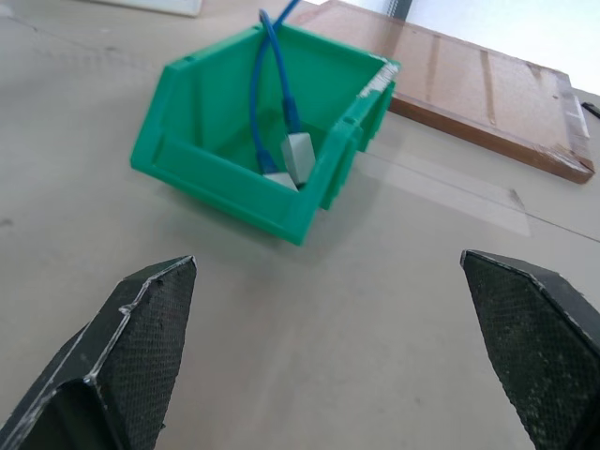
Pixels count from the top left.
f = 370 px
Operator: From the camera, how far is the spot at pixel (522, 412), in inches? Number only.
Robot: 2.9
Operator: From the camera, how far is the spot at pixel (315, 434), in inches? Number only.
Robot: 6.0
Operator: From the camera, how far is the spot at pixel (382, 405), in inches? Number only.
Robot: 6.6
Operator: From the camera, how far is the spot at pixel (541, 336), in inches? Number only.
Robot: 2.7
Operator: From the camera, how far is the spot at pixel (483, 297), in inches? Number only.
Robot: 3.6
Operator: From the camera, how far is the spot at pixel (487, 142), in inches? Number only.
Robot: 14.2
